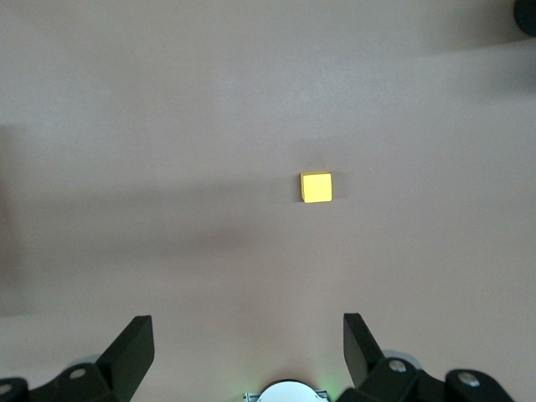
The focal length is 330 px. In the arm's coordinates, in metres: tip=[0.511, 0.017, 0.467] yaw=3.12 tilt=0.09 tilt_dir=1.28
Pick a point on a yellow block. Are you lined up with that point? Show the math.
Yellow block: at (315, 183)
Spot straight below the gripper: (267, 185)
Offset right in the image ≈ 0.086 m
Offset up in the image ≈ 0.009 m
Image right, in the arm's axes = (cos(yaw), sin(yaw)) = (cos(3.12), sin(3.12)) = (-1.000, 0.022)
Image up, in the arm's axes = (-sin(yaw), cos(yaw)) = (-0.022, -1.000)
Move = offset right × image right + offset up × image up = 0.086 × (-1.000, 0.022) + 0.009 × (-0.022, -1.000) = (-0.086, -0.007) m
Target = tip + move = (0.511, 0.017) + (-0.086, -0.007) = (0.425, 0.010) m
Length of the move = √((-0.086)² + (-0.007)²) = 0.086 m
Lined up (within 0.02 m)? 0.086 ≥ 0.02, so no
